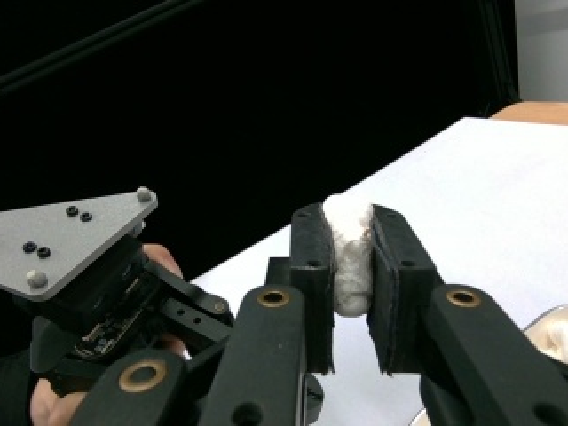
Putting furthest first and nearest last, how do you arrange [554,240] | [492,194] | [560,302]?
[492,194] > [554,240] > [560,302]

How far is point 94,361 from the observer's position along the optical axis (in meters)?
0.178

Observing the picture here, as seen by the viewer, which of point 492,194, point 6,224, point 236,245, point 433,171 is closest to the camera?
point 6,224

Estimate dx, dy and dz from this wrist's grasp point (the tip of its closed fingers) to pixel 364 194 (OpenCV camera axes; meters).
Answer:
(0.091, -0.031, 0.395)

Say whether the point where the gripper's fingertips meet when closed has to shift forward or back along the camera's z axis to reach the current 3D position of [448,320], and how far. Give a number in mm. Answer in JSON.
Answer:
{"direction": "back", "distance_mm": 51}

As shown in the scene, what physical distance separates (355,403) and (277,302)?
22.1 cm

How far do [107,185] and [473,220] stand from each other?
849 mm

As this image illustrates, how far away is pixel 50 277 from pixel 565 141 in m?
0.477

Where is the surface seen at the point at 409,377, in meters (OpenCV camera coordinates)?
(0.084, 0.110, 0.252)

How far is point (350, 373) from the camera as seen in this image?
0.276 m

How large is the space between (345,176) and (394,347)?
1108 millimetres

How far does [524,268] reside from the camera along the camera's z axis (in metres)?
0.281

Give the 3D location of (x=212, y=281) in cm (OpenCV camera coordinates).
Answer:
(-8.6, 8.3, 47.5)

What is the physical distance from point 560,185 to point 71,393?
1.328 feet

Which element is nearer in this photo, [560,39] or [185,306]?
[185,306]

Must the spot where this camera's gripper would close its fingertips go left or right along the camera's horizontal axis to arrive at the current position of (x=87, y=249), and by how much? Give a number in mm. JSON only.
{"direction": "left", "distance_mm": 93}

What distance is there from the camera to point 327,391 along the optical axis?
0.274 m

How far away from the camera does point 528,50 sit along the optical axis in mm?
1429

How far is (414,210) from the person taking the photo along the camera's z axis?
0.419 meters

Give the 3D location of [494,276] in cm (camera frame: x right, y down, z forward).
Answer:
(16.4, 4.9, 28.9)

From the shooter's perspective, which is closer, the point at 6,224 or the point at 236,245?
the point at 6,224

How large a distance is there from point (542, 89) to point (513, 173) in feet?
4.243

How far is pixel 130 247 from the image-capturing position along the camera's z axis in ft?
0.582

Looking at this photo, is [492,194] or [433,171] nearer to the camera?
[492,194]

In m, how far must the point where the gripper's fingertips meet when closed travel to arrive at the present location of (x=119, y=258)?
0.108

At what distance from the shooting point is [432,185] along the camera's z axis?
1.463 ft

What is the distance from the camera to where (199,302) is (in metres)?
0.204
